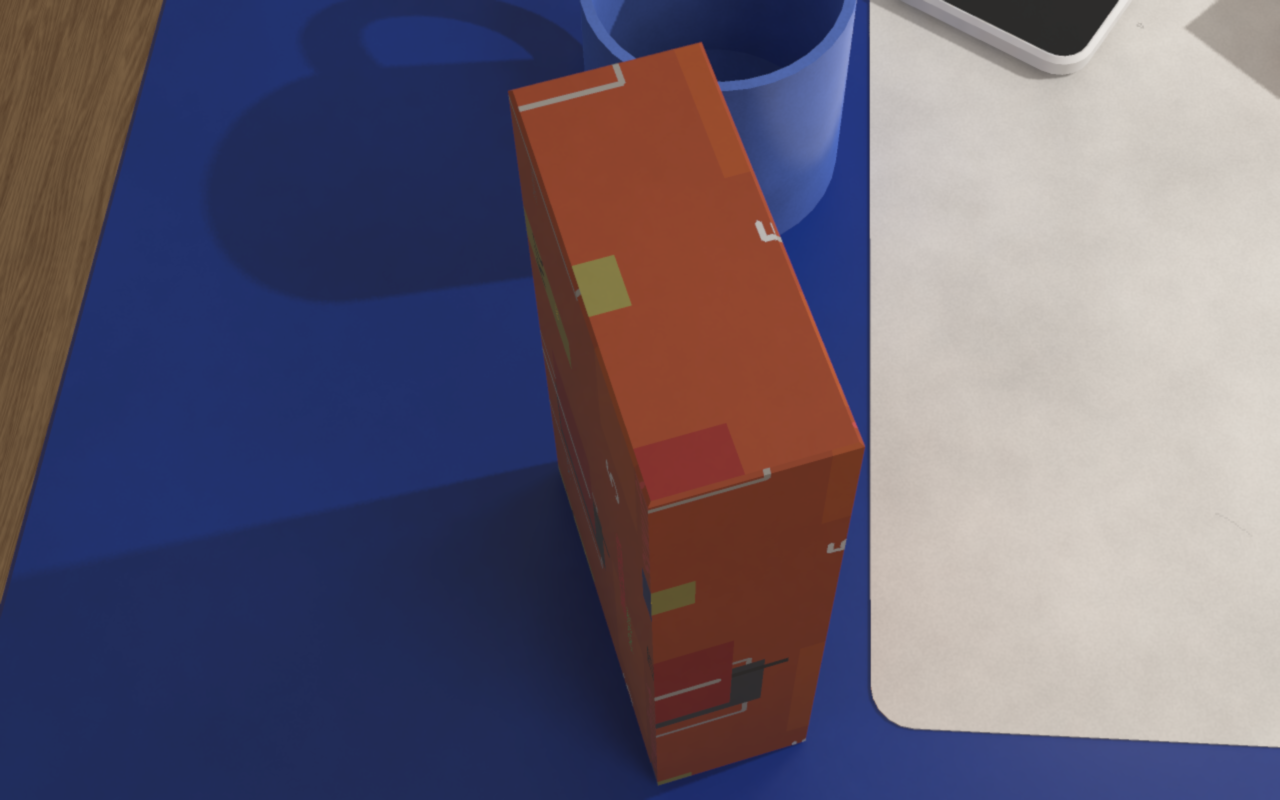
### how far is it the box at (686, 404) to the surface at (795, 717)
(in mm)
The distance is about 150 millimeters.

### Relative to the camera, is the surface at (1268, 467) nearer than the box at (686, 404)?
No.

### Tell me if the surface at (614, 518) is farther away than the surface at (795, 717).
No.

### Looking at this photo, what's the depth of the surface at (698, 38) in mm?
Roughly 561 millimeters.

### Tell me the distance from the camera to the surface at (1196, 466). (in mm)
I'd estimate 499 millimeters.

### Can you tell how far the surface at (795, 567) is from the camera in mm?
Its depth is about 356 millimeters.

